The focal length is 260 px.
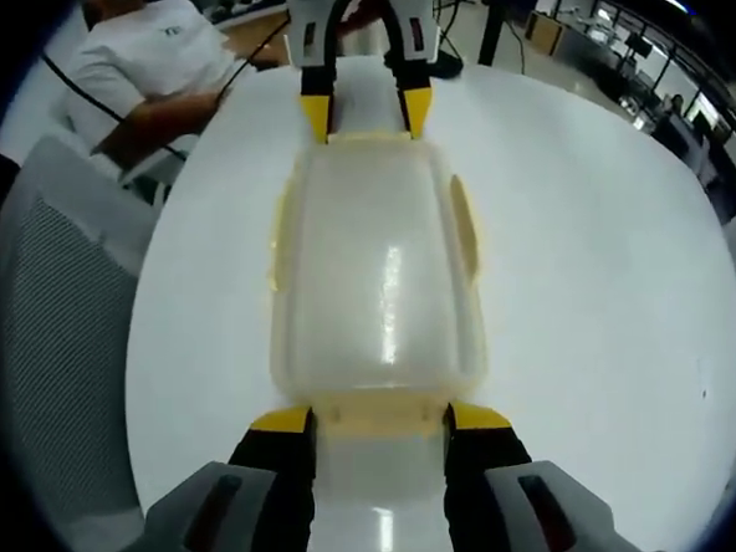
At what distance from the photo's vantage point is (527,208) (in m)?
0.168

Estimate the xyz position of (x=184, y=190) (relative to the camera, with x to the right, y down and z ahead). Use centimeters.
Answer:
(-17.0, -8.0, 19.2)

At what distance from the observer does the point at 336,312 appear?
13.6 cm

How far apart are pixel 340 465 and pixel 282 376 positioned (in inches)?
2.28

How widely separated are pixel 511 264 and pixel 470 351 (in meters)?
0.064

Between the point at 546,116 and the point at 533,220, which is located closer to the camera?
the point at 533,220

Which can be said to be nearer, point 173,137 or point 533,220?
point 533,220

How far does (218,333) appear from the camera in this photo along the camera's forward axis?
0.142 m

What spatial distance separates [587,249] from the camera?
154 mm

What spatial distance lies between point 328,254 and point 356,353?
2.26 inches

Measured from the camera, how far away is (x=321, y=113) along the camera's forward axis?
0.539 feet

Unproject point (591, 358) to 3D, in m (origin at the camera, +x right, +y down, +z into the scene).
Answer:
(0.149, 0.055, 0.123)

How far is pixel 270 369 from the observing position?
0.133 metres

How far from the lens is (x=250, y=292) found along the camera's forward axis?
0.151m

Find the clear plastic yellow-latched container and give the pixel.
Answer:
(379, 280)

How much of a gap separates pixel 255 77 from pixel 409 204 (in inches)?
12.92

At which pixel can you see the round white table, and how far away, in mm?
(597, 261), 149 mm

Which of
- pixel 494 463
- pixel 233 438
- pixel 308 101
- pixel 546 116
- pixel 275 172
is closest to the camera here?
pixel 494 463

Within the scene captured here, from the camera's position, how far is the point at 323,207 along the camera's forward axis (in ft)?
0.555
